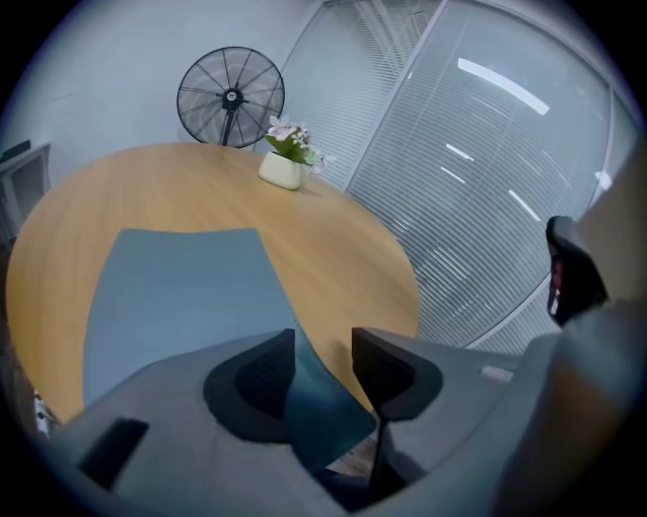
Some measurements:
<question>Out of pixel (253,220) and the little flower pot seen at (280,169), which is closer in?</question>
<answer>pixel (253,220)</answer>
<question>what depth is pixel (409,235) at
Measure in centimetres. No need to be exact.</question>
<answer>68</answer>
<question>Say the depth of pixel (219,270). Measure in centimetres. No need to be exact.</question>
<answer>12</answer>
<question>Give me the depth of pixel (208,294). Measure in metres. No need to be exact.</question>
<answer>0.11</answer>
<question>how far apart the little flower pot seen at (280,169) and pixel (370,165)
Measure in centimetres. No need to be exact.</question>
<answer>55</answer>
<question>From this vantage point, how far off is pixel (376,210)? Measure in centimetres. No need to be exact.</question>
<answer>75</answer>
